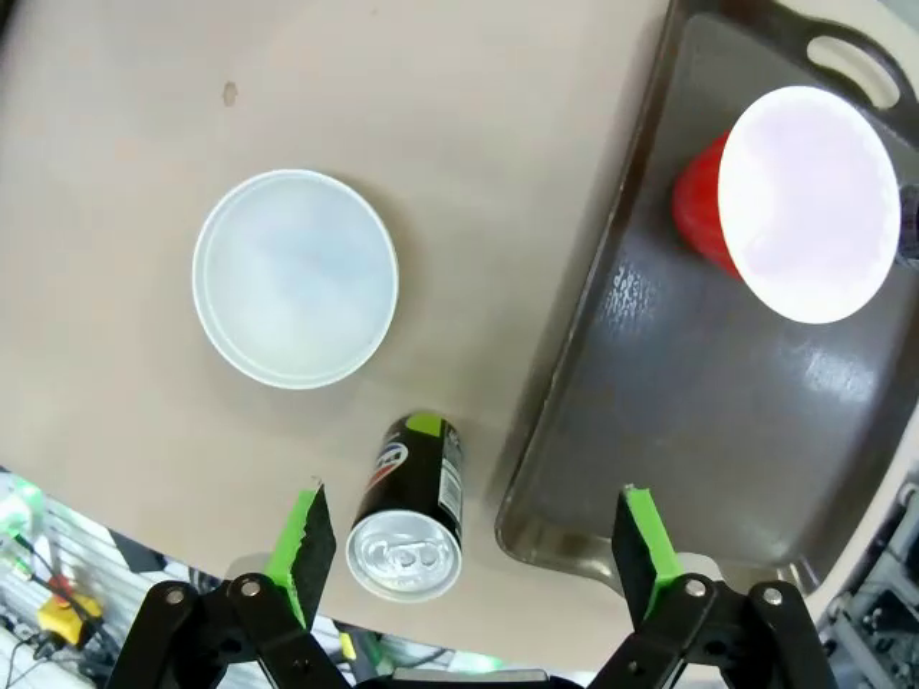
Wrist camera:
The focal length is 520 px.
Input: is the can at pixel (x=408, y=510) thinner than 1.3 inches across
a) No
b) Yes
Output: a
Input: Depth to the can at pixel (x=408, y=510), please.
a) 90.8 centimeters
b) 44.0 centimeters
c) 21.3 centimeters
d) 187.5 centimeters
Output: c
